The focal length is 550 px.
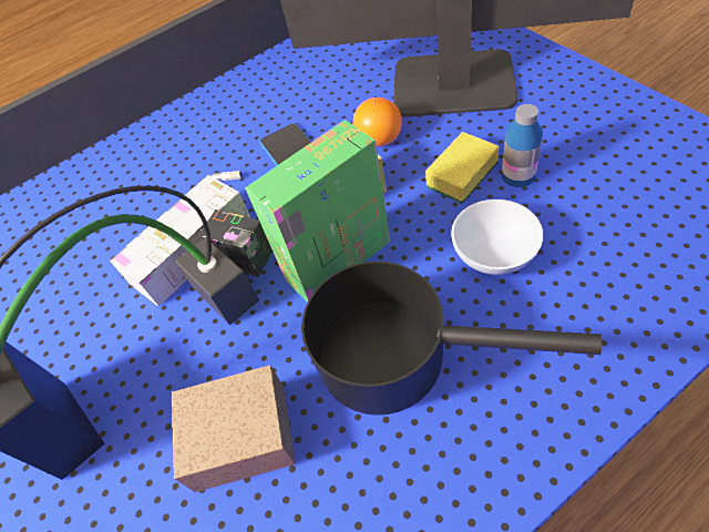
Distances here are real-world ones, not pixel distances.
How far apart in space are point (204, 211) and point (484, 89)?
1.778ft

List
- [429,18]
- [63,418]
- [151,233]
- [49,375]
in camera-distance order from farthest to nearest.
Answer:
[429,18], [151,233], [49,375], [63,418]

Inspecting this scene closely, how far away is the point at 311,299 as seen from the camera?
685mm

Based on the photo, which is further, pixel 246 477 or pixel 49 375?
pixel 49 375

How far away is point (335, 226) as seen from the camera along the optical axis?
2.367 ft

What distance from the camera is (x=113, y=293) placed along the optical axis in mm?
858

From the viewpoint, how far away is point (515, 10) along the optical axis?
35.53 inches

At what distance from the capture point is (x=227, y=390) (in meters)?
0.66

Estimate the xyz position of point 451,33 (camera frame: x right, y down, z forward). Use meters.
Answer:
(0.161, -0.385, 0.915)

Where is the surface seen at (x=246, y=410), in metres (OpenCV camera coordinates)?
(-0.126, 0.169, 0.644)

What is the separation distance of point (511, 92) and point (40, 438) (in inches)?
34.80

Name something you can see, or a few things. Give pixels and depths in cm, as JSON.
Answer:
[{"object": "sponge", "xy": [462, 167], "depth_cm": 85.2}, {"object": "pot", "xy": [397, 335], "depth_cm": 73.9}, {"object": "monitor", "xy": [453, 42], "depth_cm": 92.8}, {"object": "box", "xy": [239, 241], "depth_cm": 78.3}]

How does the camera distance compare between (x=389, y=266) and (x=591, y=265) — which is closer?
(x=389, y=266)

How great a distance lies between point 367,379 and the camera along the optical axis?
2.325 ft

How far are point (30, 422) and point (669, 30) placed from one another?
7.971ft

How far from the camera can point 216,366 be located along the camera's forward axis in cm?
75.6

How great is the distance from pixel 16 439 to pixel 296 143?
61.9cm

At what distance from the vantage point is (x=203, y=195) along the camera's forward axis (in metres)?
0.86
